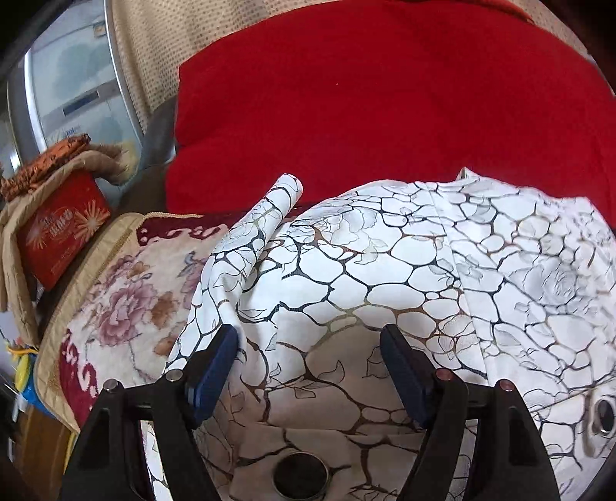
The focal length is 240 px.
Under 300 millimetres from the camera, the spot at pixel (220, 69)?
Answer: Nope.
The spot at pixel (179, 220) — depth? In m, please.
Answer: Approx. 0.491 metres.
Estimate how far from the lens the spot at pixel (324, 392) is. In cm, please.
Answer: Approx. 11.3 centimetres.
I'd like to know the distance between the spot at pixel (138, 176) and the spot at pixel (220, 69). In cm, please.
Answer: Approx. 45.1 centimetres.
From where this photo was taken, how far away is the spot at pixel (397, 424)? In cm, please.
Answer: Approx. 9.5 centimetres.
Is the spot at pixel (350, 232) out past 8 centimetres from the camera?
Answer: Yep.
